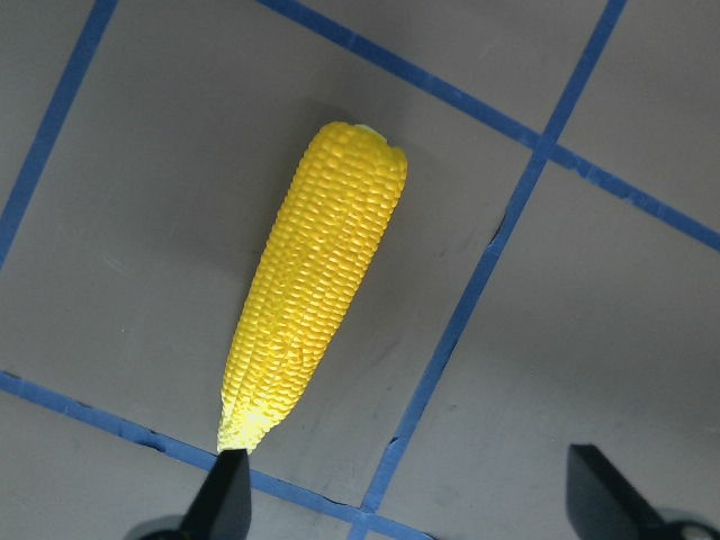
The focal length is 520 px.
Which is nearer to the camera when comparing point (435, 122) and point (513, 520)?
point (435, 122)

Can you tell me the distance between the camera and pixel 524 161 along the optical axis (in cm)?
29.2

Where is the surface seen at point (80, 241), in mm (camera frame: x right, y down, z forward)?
(-147, -14, 269)

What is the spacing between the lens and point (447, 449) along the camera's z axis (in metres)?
0.307

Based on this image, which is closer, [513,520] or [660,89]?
[660,89]

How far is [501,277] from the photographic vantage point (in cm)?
29.8

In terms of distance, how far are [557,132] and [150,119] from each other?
0.720ft

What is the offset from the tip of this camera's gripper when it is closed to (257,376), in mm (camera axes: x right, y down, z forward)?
(-63, -7, 88)

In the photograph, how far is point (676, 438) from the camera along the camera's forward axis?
32.6 centimetres

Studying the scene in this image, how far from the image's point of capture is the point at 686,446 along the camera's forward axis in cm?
32.7

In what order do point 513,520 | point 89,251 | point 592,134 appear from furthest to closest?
point 513,520 → point 592,134 → point 89,251

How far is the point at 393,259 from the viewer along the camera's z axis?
0.290 m

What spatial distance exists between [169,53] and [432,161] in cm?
14.7

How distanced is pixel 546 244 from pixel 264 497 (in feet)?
0.712

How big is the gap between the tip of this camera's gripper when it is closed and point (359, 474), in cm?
15.5

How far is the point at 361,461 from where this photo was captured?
0.302 meters

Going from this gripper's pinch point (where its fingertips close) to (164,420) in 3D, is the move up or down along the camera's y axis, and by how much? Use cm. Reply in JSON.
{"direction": "down", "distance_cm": 2.4}

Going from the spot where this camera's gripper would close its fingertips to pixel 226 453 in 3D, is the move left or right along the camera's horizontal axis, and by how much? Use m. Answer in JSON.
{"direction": "left", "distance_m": 0.049}

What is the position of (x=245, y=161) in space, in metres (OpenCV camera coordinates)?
(-0.063, -0.057, 0.274)

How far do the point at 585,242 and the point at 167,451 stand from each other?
0.265 m

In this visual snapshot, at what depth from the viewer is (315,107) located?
27.5 cm

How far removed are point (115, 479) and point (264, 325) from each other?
133mm

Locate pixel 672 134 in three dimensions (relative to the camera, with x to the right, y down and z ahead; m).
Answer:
(0.178, -0.078, 0.301)

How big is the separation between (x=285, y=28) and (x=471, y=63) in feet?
0.331

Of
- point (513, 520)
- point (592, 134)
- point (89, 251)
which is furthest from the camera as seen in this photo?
point (513, 520)

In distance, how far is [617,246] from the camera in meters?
0.305
